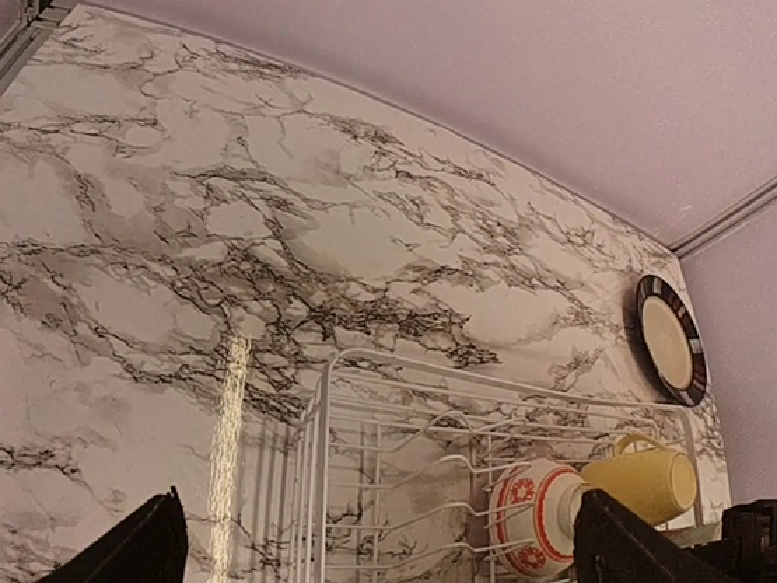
What move in the gripper's own frame would carry the fingertips to the white-and-red bowl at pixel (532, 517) in centimetres?
right: 12.2 cm, down: 21.6 cm and forward: 15.5 cm

Is the yellow cup positioned less than 88 cm from the arm's fingertips? (Y/N)
Y

